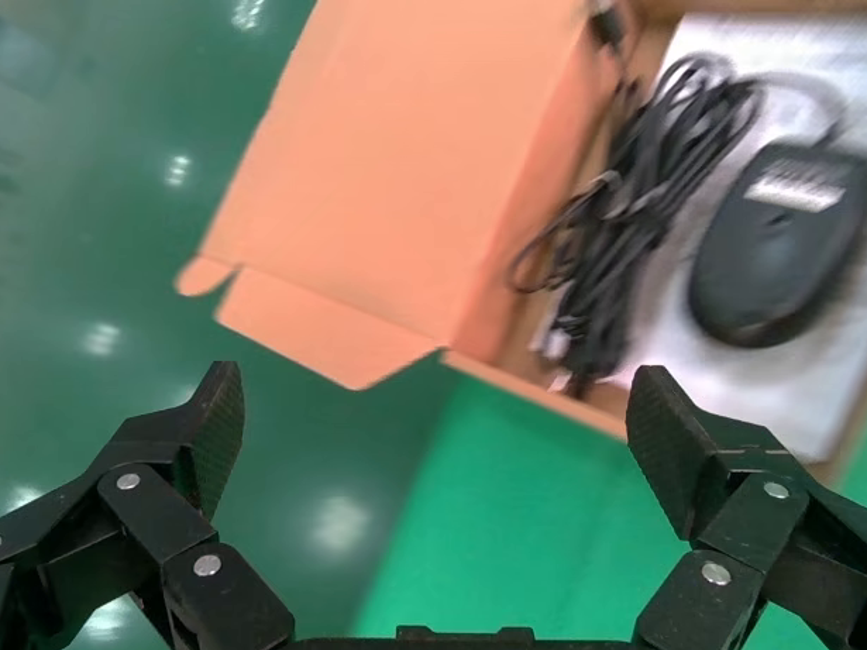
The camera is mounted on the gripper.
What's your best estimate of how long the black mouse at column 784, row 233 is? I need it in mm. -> About 86 mm.
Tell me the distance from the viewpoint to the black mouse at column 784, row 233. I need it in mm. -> Somewhere near 240 mm.
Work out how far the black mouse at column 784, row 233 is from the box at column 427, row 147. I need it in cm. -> That's roughly 17.5 cm.
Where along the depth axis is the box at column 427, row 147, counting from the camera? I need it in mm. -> Maybe 330 mm.
